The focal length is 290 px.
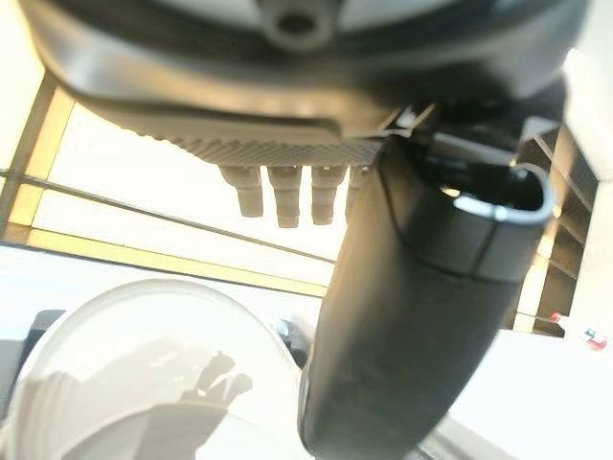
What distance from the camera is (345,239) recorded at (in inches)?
2.66

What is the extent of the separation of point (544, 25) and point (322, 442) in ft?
0.316

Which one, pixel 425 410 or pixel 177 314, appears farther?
pixel 177 314

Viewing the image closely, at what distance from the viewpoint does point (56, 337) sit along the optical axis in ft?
0.633

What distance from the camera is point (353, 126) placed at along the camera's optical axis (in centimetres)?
5.8

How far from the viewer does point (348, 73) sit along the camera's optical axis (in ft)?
0.152

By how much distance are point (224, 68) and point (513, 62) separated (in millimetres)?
46

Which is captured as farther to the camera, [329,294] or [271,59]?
[329,294]

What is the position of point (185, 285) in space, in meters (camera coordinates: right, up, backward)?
(-0.129, -0.041, -0.283)

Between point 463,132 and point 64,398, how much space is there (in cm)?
25.9

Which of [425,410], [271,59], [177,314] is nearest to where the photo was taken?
[271,59]

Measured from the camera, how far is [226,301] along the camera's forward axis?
303mm

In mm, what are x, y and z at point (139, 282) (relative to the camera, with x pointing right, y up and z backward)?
(-156, -34, -256)

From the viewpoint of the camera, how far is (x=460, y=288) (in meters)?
0.050

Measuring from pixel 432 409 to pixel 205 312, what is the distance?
0.874 feet

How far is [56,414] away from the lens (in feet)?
0.581

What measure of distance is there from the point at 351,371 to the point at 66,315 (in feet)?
0.756

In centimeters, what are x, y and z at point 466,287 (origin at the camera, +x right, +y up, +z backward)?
(2.5, -0.8, -5.0)

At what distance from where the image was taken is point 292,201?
0.477ft

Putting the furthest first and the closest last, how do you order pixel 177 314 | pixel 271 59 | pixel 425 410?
pixel 177 314
pixel 425 410
pixel 271 59

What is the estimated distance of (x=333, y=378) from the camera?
67mm

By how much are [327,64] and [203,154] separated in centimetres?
4.6

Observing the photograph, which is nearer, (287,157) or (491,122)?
(491,122)
